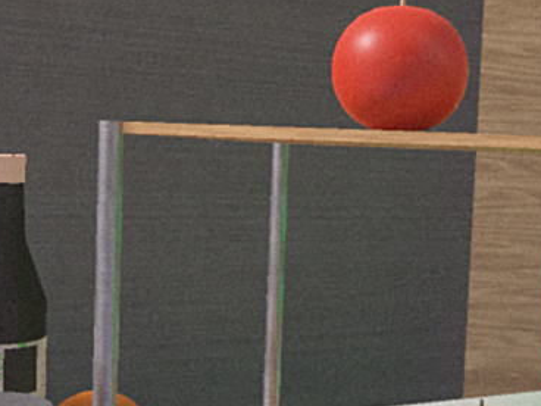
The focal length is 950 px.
Prompt: whats closer to the camera pixel <13, 302> or pixel <284, 9>
Response: pixel <13, 302>

Prompt: Is the distance from the camera to pixel <422, 43> greater than the distance to pixel <462, 234>? (yes/no)
Response: no

Prompt: nearer the camera? pixel <8, 371> or pixel <190, 49>
Response: pixel <8, 371>

Prompt: How far from the camera would you say pixel <183, 180> is? Measure in m. Round it.
Response: ~1.01 meters

Prompt: How far is pixel <190, 49> from pixel <422, 43>? Measure in m. Round it.
Response: ~0.55 meters

